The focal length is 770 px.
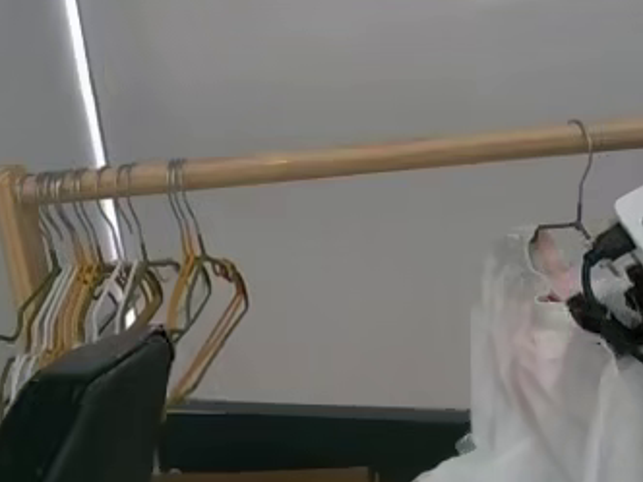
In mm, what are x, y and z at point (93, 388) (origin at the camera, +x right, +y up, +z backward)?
(-23, -15, -77)

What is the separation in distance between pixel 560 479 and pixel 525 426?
5.3 cm

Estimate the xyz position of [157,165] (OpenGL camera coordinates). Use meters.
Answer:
(-0.145, 0.066, -0.695)

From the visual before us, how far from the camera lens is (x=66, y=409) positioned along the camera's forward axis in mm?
73

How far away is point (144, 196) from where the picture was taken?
71.3 centimetres

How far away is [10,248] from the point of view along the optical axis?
0.724 metres

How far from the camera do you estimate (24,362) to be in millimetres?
640

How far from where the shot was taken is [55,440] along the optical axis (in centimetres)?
6.9

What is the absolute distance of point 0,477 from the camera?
6.6 cm

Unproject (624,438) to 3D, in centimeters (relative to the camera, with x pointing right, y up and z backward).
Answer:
(20.0, -13.0, -48.5)

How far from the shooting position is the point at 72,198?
0.701 metres

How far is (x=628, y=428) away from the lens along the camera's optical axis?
0.485 m

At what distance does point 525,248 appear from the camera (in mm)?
576
